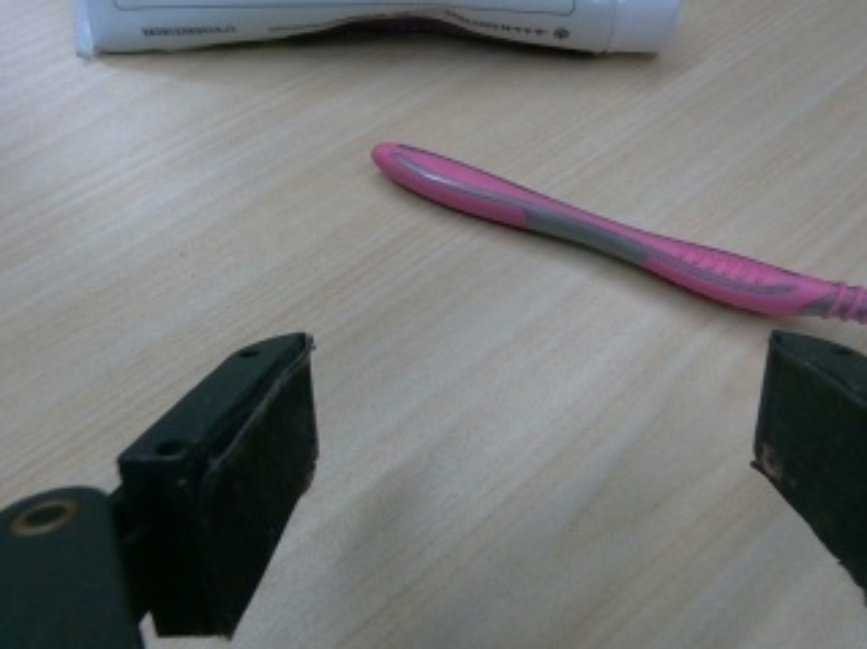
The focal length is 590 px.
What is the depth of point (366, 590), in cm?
11.4
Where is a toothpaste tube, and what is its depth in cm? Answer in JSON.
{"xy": [126, 23], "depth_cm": 19.2}
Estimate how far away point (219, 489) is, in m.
0.07
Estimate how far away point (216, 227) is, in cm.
16.1
